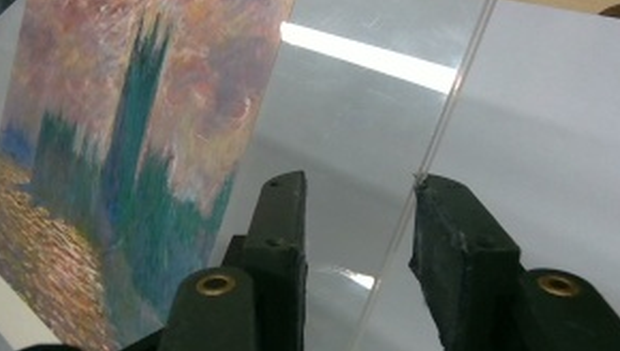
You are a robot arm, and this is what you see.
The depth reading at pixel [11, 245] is 0.20 meters.
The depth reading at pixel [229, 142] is 0.14 meters.
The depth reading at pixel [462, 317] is 0.08 meters.
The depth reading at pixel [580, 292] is 0.07 meters.
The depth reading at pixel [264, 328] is 0.08 meters.
